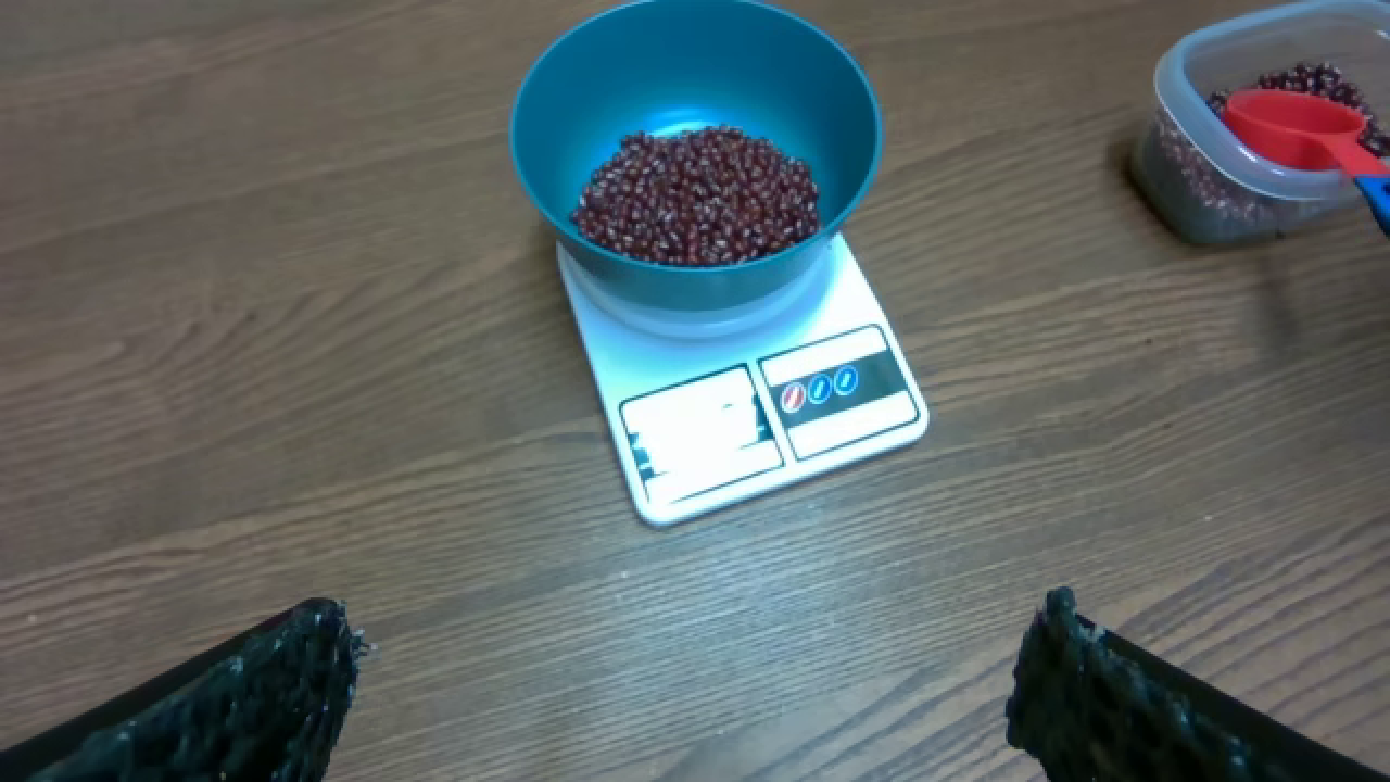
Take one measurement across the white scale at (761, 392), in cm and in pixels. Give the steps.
Real span ≈ 15.1 cm
Opposite edges: (600, 391), (874, 300)
Apparent span = sqrt((874 - 600)^2 + (391 - 300)^2) = 289 px
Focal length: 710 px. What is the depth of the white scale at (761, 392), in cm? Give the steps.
Distance from the camera = focal length * real span / apparent span = 710 * 15.1 / 289 = 37.1 cm
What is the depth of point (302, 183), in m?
0.434
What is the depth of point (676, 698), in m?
0.310
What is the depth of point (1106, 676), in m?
0.080
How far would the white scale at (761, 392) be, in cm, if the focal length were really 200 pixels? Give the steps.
Distance from the camera = focal length * real span / apparent span = 200 * 15.1 / 289 = 10.4 cm
